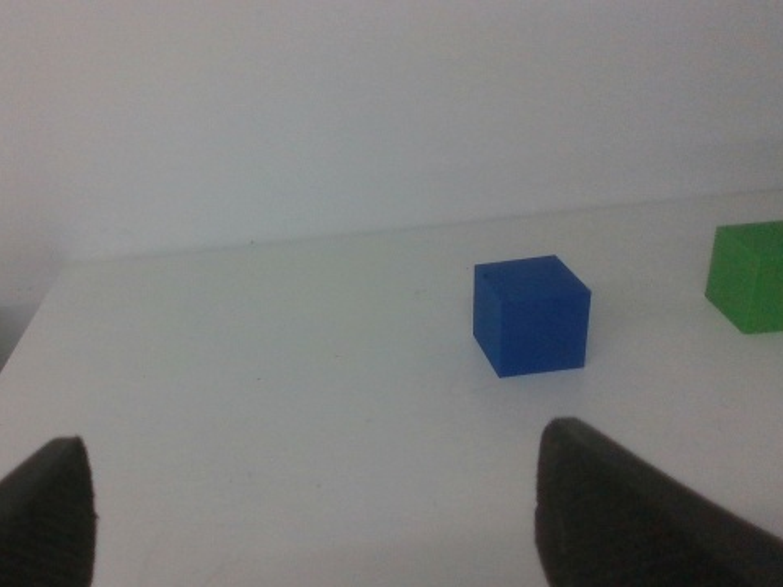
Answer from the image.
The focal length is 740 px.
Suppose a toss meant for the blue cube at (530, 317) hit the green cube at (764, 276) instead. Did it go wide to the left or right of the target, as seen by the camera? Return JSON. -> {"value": "right"}
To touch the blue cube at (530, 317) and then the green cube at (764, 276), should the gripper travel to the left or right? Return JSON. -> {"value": "right"}
